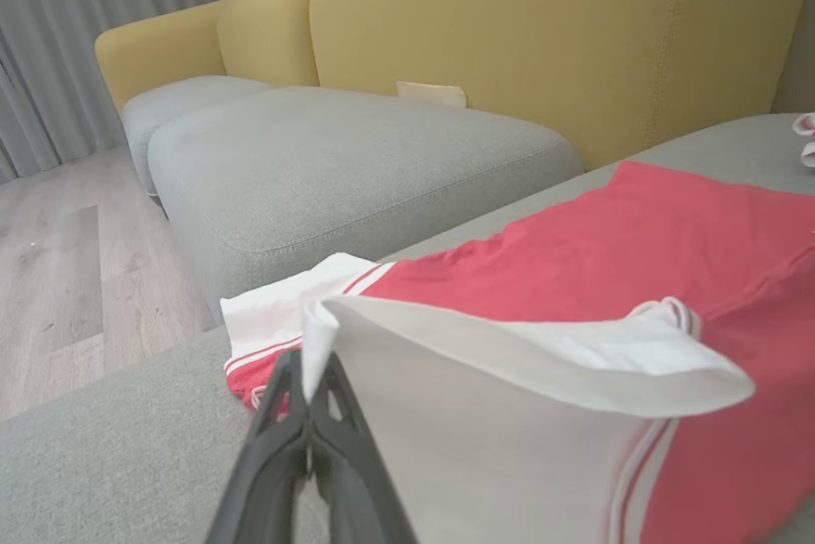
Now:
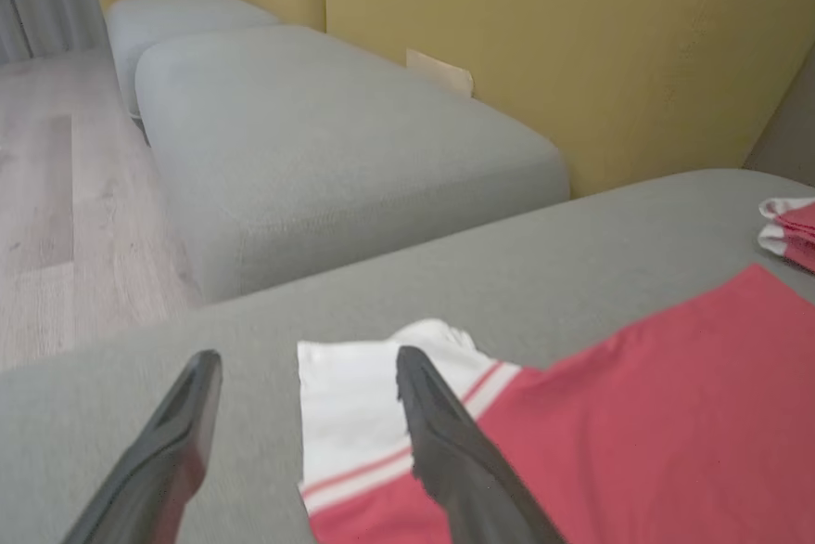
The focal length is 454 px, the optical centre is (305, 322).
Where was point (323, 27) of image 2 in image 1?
[315, 82]
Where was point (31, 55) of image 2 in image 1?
[60, 162]
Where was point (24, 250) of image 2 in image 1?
[57, 329]
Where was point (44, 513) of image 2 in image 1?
out of view
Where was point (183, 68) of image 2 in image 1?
[186, 136]
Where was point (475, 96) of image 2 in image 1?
[469, 106]
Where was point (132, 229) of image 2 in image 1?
[156, 295]
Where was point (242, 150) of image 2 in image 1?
[243, 189]
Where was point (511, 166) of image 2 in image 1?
[516, 157]
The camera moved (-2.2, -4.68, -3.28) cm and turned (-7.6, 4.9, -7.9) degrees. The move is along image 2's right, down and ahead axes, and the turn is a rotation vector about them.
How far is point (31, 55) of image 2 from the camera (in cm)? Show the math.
In image 1: (60, 162)
Lens distortion: too large to triangulate
Estimated depth ≈ 289.3 cm
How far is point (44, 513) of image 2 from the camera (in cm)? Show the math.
In image 1: out of view, so can't triangulate
Estimated depth ≈ 25.1 cm
